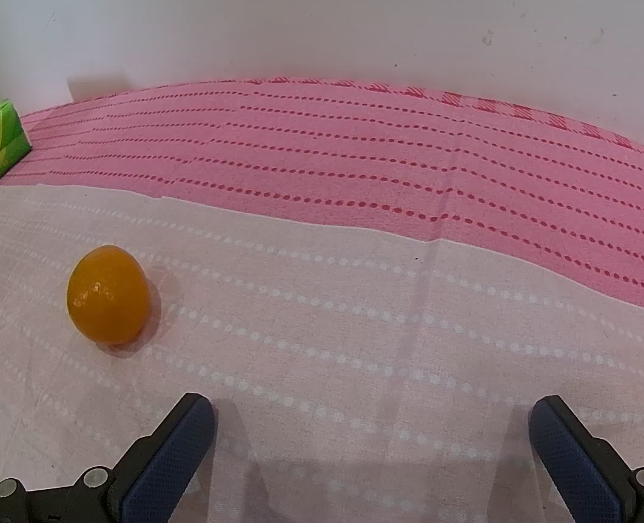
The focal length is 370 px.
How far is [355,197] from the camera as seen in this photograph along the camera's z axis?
0.171 meters

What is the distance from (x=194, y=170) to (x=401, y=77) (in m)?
0.158

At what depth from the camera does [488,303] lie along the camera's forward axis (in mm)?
127

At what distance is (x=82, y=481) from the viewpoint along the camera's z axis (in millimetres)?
60

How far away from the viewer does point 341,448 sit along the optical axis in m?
0.101

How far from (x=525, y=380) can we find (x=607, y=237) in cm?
9.5

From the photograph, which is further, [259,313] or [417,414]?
[259,313]

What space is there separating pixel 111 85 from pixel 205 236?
30.5 cm

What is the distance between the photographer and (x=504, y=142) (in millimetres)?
192

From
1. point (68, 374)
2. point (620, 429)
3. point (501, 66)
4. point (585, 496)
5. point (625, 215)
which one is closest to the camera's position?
point (585, 496)

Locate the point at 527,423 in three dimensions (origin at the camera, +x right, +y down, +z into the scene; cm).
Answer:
(6.4, 5.1, 9.7)

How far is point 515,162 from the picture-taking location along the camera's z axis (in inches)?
7.09

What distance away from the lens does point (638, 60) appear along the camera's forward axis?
0.508 ft

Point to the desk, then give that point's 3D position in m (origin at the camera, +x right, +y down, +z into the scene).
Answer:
(430,333), at (0.037, 0.025, 0.122)

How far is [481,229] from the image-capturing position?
150 mm

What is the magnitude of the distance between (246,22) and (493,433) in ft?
1.009

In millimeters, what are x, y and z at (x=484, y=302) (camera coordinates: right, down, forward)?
(59, 15, 127)

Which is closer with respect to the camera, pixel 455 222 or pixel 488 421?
pixel 488 421
